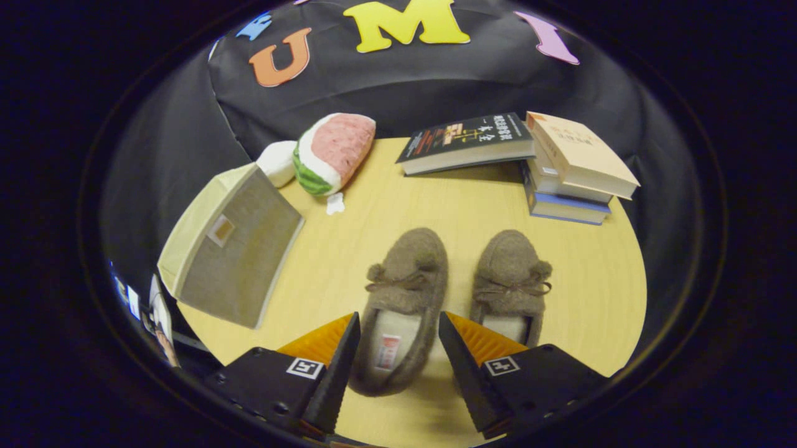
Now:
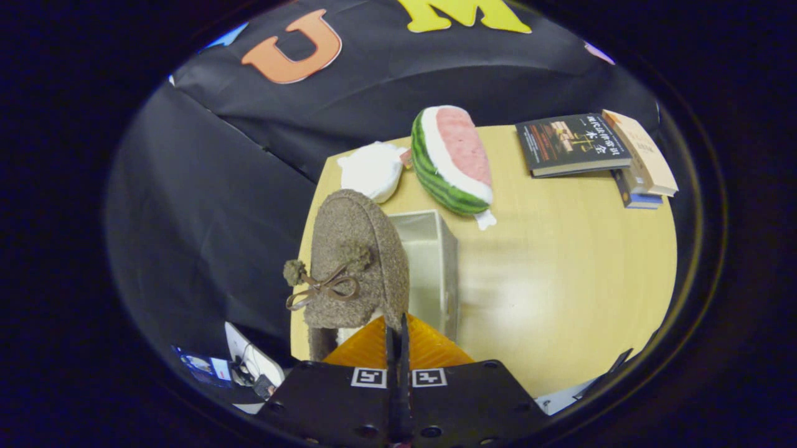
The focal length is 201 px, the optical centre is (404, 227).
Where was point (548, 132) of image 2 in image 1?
[438, 133]
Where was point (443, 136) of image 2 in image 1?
[318, 129]
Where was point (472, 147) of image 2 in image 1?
[336, 137]
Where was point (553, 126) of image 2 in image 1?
[448, 127]
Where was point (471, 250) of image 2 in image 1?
[308, 231]
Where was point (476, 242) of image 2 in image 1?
[317, 225]
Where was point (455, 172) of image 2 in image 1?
[308, 153]
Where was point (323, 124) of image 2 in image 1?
[280, 126]
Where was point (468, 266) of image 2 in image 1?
[297, 246]
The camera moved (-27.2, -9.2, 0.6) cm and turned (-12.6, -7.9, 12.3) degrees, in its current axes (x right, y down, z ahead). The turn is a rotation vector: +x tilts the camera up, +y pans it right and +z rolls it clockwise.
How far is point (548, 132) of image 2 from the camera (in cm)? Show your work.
Same point in image 1: (438, 133)
Lens distortion: too large to triangulate
Depth ≈ 33.0 cm
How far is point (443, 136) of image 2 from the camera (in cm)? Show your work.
Same point in image 1: (318, 129)
Lens distortion: too large to triangulate
Depth ≈ 33.2 cm
